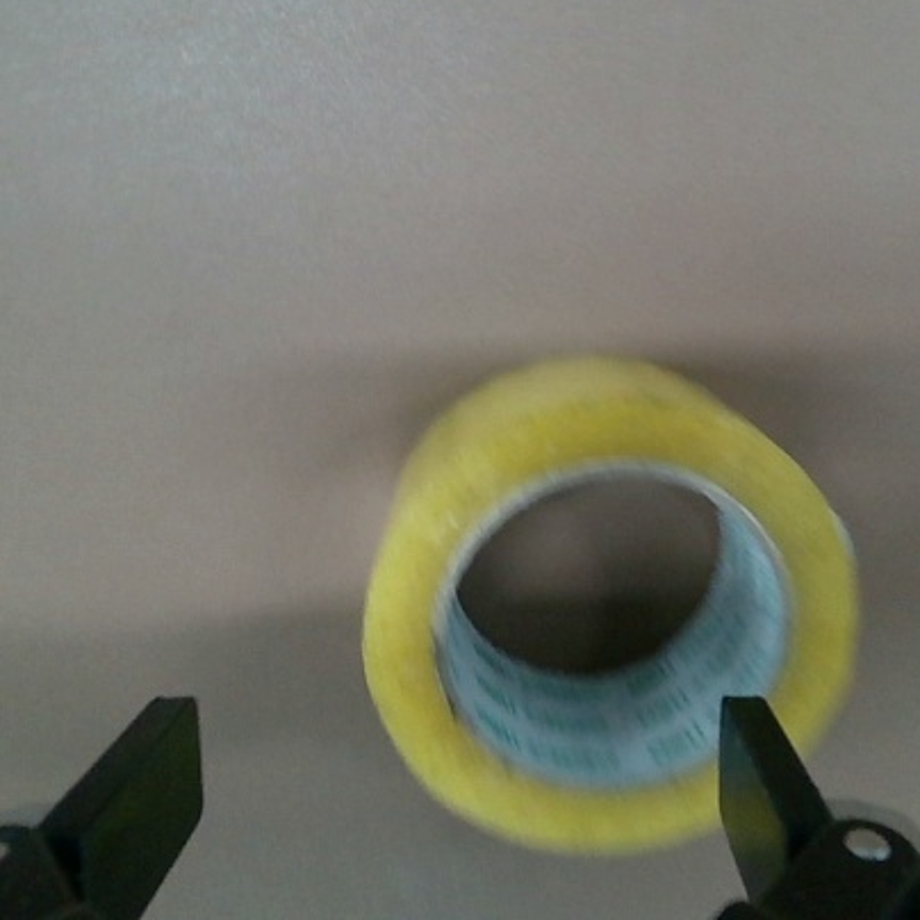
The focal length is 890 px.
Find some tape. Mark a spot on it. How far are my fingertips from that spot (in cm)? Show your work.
Where the fingertips would meet: pixel (461, 717), depth ≈ 16.4 cm
Tape: pixel (563, 761), depth ≈ 19.5 cm
Forward = object depth − fingertip depth = 19.5 − 16.4 = 3.1 cm
Right of the fingertips ≈ 2.1 cm
Down from the fingertips ≈ 2.2 cm
Distance = √(forward² + right² + down²) = √(3.1² + 2.1² + 2.2²) = 4.3 cm
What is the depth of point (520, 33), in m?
0.205
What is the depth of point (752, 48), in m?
0.209
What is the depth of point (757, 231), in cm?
21.8
